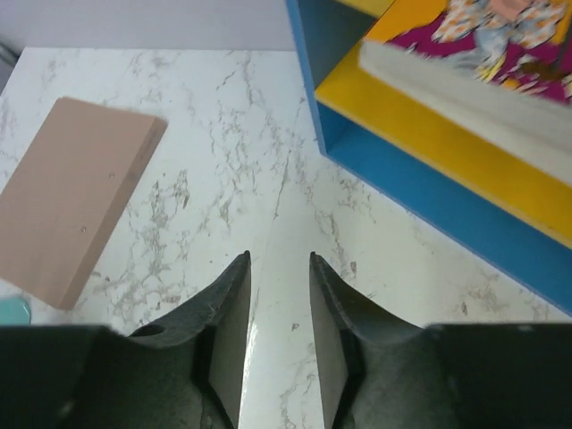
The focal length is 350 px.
Tell me how much more distant the surface at (x=100, y=37) is than the surface at (x=441, y=144). Round it.
=> roughly 12 inches
Report the depth value at the surface at (x=512, y=21). Round it.
=> roughly 5 inches
What distance is the surface at (x=243, y=29) from the camera at? Round it.
=> roughly 21 inches
How far away does the surface at (x=289, y=229) sit from the point where this was shot? Round it.
=> roughly 18 inches
What distance separates the surface at (x=441, y=144) from the surface at (x=100, y=37)? Round it.
=> roughly 24 inches
